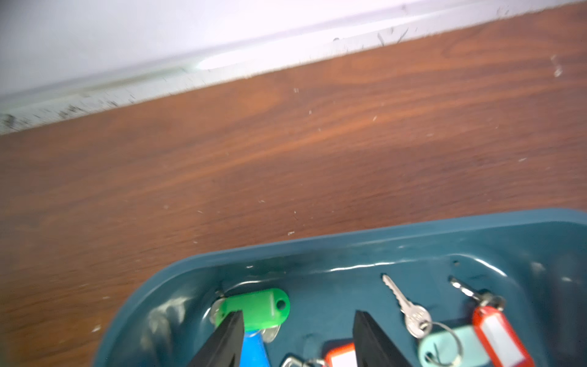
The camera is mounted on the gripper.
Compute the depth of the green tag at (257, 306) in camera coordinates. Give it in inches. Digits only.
5.1
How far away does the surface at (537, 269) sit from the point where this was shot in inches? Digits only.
5.3
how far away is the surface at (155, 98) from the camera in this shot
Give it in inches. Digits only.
7.5
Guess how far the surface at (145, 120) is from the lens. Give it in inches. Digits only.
7.3
